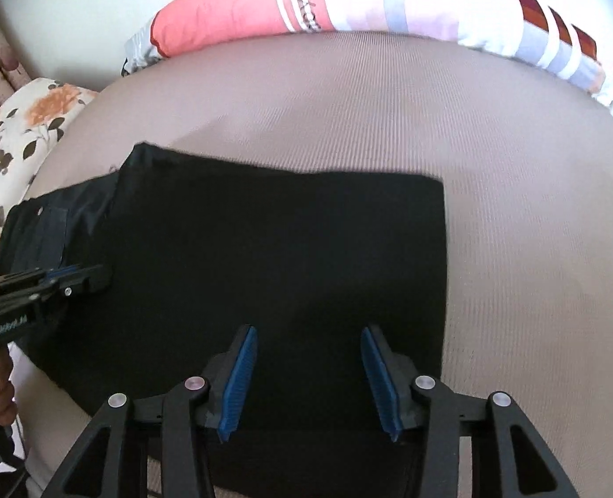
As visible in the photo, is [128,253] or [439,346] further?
[128,253]

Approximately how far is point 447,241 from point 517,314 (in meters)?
0.068

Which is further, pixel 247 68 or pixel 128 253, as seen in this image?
pixel 247 68

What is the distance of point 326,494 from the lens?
9.7 centimetres

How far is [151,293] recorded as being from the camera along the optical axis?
164 mm

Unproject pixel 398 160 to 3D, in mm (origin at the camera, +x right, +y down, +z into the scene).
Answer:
(71, -69, 193)

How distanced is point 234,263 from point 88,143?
42.5 centimetres

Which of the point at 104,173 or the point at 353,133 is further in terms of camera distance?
the point at 104,173

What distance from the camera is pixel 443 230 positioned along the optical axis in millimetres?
150

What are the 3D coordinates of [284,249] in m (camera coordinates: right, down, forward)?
(-0.013, 0.000, 0.160)

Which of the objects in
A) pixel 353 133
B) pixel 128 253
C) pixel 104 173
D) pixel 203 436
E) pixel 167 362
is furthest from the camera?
pixel 104 173

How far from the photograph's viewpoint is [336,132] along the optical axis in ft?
0.710

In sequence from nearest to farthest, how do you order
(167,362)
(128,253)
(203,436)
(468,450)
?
1. (203,436)
2. (468,450)
3. (167,362)
4. (128,253)

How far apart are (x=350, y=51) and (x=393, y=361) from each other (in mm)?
366

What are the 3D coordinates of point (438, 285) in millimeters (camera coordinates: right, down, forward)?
(73, 20, 137)

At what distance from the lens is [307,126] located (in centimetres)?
22.5

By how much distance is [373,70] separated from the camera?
0.259 m

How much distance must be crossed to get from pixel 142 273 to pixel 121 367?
0.071 m

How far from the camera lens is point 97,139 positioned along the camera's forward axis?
326 millimetres

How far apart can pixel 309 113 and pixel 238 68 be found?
0.179 meters

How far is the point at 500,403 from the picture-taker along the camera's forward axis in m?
0.059

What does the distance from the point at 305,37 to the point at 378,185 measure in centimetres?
34.1

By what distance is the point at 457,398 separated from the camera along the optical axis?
0.069 meters
